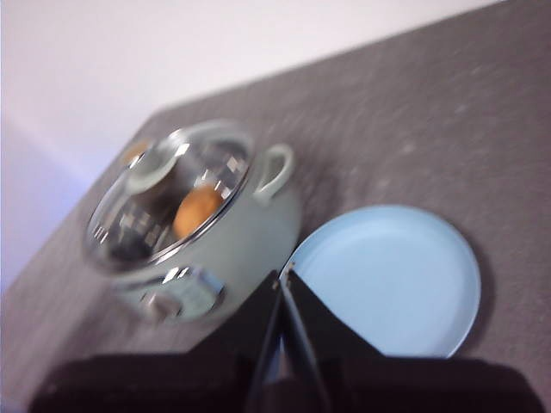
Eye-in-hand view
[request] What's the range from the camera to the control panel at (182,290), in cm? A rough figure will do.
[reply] 38 cm
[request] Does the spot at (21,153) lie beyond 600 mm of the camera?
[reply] yes
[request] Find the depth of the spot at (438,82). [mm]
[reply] 570 mm
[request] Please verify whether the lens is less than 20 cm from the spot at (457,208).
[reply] no
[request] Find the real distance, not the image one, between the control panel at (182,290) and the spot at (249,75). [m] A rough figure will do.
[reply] 0.68 m
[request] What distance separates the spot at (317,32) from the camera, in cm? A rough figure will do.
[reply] 79 cm
